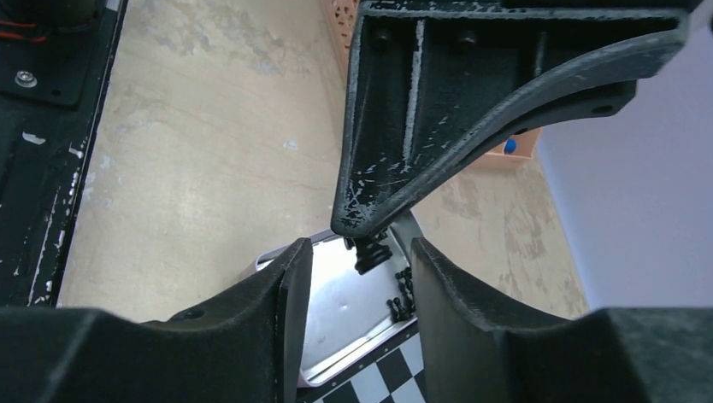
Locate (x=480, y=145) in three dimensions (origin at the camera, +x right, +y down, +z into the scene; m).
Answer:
(0.047, -0.021, 0.140)

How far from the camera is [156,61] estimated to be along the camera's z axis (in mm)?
386

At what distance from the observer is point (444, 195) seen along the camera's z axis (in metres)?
0.53

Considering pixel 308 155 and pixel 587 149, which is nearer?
pixel 308 155

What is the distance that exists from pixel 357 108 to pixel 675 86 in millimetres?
685

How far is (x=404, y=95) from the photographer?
13.4cm

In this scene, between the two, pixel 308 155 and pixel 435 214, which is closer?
pixel 308 155

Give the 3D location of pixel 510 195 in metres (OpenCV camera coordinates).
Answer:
(0.261, -0.011, 0.620)

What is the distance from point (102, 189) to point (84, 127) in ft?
0.19

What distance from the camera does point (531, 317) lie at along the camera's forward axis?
0.223ft

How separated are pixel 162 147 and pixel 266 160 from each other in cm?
10.0

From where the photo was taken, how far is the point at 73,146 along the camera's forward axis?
309 millimetres

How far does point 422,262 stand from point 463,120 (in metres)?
0.05

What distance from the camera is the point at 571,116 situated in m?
0.15

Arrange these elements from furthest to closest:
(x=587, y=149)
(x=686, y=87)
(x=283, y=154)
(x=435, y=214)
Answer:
1. (x=587, y=149)
2. (x=686, y=87)
3. (x=435, y=214)
4. (x=283, y=154)

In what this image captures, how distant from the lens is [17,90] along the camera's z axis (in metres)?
0.30

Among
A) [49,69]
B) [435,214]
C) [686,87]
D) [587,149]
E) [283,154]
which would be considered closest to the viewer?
[49,69]

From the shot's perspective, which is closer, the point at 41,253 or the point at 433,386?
the point at 433,386

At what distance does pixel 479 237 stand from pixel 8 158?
51.1 centimetres

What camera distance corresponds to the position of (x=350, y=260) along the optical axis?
1.321 feet

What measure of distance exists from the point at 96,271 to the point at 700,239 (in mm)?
737

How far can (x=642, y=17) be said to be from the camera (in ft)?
0.34

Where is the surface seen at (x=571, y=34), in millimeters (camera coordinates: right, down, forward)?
(67, -52, 114)
